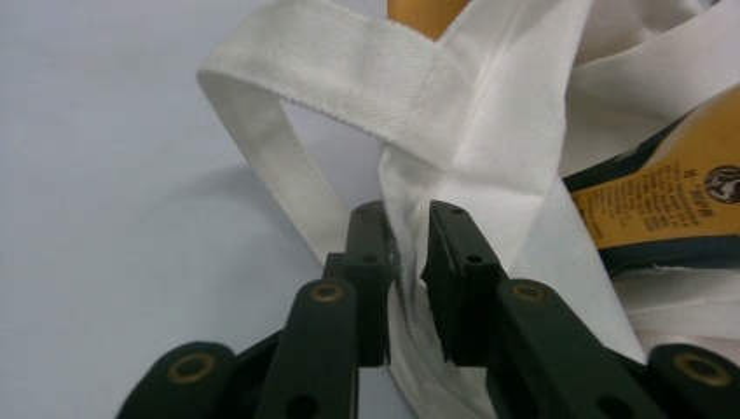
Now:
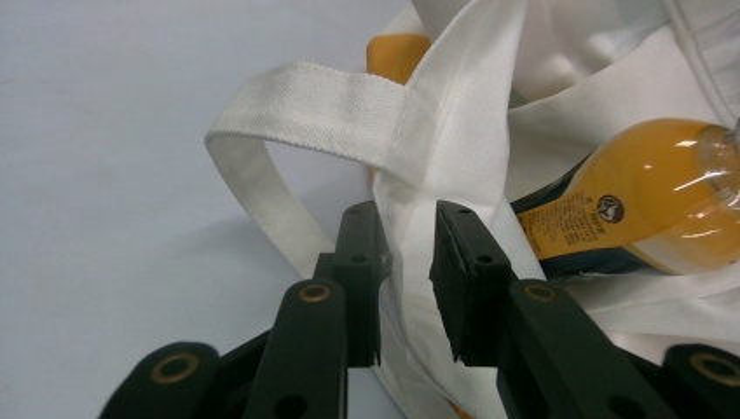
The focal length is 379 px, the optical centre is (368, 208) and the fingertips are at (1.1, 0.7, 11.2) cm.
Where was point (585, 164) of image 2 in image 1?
[679, 129]
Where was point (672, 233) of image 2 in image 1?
out of view
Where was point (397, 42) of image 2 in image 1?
out of view
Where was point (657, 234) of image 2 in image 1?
out of view
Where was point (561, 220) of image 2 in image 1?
[639, 200]
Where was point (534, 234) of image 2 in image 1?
[596, 217]
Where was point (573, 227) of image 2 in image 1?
[659, 209]
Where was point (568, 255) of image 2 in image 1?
[647, 244]
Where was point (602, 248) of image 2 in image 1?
[705, 236]
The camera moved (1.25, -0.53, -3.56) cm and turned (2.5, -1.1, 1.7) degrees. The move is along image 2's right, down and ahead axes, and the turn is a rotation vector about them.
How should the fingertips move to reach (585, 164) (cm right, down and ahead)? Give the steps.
In image 1: (679, 129)
Lens distortion: small
Without the rotation = (679, 129) rotated by (-2.5, 1.1, -1.7) degrees = (686, 136)
Disparity in x = 686 - 585 = 101 px
Pixels from centre = 686 - 368 = 318 px
Depth = (focal length * move right - pixels from centre * move ahead) / disparity = (379 * 1.25 - 318 * (-3.56)) / 101 = (473.75 - (-1132.08)) / 101 = 1605.83 / 101 = 15.9 cm
Right of the camera = (x - centre x) * depth / focal length = (585 - 368) * 15.9 / 379 = 9.1 cm
Down from the camera = (y - centre y) * depth / focal length = (164 - 208) * 15.9 / 379 = -1.8 cm
From the fingertips = (right, down, depth) - fingertips = (9.1, -1.8, 15.9) - (1.1, 0.7, 11.2) = (8.0, -2.5, 4.7) cm
Would closing now pinch that exact spot? no
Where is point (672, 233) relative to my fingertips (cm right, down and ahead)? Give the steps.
In image 1: out of view, so can't triangulate
Estimated depth: about 12.7 cm
Right of the camera = (x - centre x) * depth / focal length = (672 - 368) * 12.7 / 379 = 10.2 cm
Down from the camera = (y - centre y) * depth / focal length = (233 - 208) * 12.7 / 379 = 0.8 cm
From the fingertips = (right, down, depth) - fingertips = (10.2, 0.8, 12.7) - (1.1, 0.7, 11.2) = (9.1, 0.1, 1.5) cm
Would closing now pinch that exact spot? no
